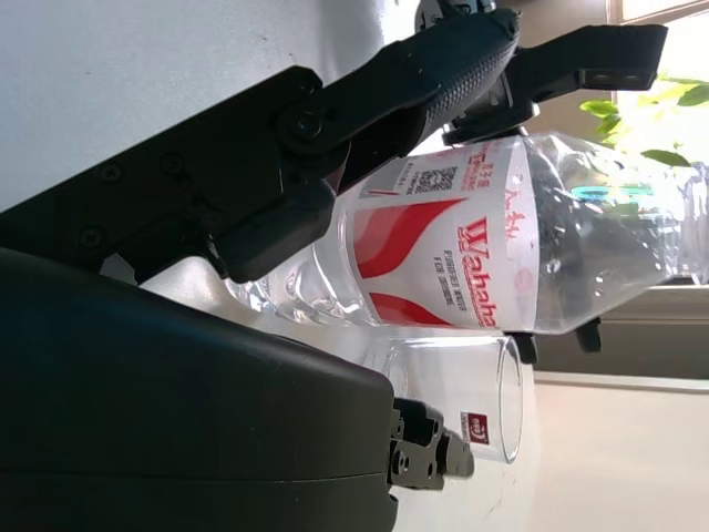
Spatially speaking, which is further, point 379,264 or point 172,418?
point 379,264

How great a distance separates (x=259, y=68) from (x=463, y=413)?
0.215 m

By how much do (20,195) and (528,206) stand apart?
5.27 inches

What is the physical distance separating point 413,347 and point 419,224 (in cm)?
18.4

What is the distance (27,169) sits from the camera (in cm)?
11.6

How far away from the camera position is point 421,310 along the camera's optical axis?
13.5 cm

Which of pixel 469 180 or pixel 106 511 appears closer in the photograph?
pixel 106 511

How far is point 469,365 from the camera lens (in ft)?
0.858

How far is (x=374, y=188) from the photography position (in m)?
0.137

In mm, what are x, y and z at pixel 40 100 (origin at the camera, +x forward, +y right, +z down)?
(119, -89, -46)

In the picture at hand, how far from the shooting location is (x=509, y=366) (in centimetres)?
26.7

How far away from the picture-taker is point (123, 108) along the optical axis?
0.140 meters

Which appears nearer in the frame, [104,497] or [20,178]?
[104,497]

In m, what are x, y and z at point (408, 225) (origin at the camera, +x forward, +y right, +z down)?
(0.126, 0.013, -0.012)

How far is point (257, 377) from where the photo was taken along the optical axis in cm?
6.4

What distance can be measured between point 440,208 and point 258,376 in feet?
0.246

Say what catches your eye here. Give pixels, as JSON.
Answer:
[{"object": "clear plastic cup", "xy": [465, 412]}]

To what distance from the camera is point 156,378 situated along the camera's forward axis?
0.177 ft
